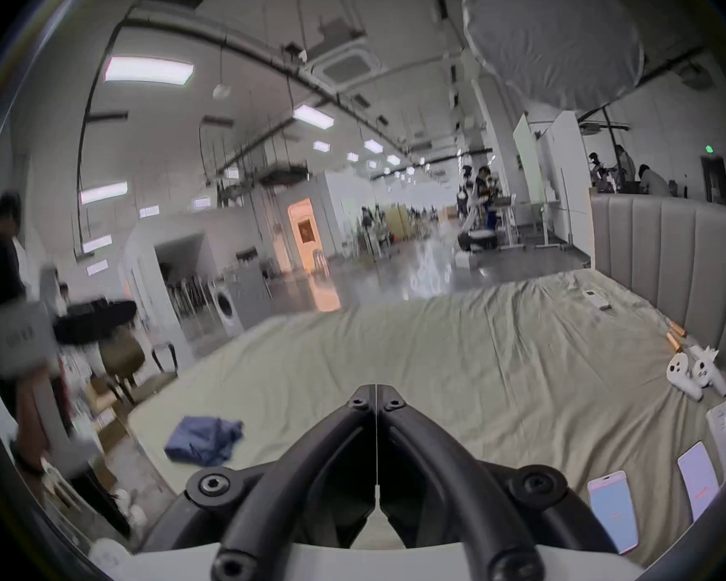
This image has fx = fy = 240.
How much farther the point at (x=218, y=263) is than the point at (x=358, y=92) from the camera: 1.15 metres.
Relative to the camera, the point at (x=234, y=331) sits at a depth of 2.79 metres.
The point at (x=234, y=331) and the point at (x=218, y=263) sit about 4.97 metres from each other.
In camera coordinates, the point at (x=379, y=231) has a depth of 6.81 metres.
